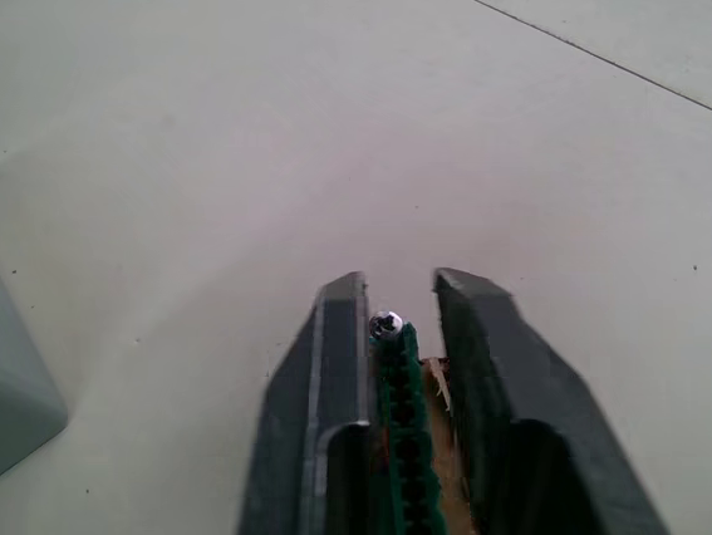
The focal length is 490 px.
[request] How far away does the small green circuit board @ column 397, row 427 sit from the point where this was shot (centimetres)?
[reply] 8.6 cm.
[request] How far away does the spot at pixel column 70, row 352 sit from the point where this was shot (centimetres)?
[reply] 12.5 cm.
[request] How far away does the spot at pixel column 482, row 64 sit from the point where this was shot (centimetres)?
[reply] 17.8 cm.
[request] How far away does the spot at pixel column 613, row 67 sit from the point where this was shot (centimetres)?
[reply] 17.5 cm.
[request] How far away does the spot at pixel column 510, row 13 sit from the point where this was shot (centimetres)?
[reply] 19.4 cm.
